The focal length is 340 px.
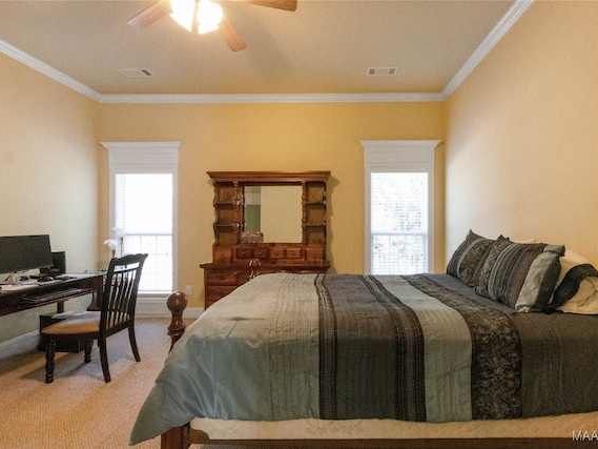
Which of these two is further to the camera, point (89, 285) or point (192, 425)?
point (89, 285)

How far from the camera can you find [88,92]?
4515mm

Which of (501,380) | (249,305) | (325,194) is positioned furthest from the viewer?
(325,194)

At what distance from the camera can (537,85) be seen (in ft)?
8.28

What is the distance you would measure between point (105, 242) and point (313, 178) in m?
2.79

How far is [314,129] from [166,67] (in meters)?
1.93

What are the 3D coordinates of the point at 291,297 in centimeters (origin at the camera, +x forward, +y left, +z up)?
(209, 4, -44)

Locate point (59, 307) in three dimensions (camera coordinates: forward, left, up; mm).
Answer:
(3763, 2613, -906)

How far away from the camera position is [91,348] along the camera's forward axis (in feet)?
11.0

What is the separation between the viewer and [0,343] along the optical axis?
3.35 m

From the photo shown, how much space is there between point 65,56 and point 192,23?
2.13 metres

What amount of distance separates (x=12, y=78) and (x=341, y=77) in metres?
3.46

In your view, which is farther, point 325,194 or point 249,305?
point 325,194

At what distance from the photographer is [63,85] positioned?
13.6 feet

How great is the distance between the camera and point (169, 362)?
152 cm

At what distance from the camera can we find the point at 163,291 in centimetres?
473

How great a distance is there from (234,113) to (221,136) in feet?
1.20

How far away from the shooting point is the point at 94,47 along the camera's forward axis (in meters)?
3.47

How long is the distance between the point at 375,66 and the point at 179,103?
267cm

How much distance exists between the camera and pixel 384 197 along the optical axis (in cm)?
461

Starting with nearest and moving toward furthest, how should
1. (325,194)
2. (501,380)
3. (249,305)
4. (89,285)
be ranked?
(501,380)
(249,305)
(89,285)
(325,194)

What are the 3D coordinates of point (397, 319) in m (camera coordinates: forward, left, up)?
(1.61, -0.47, -0.45)
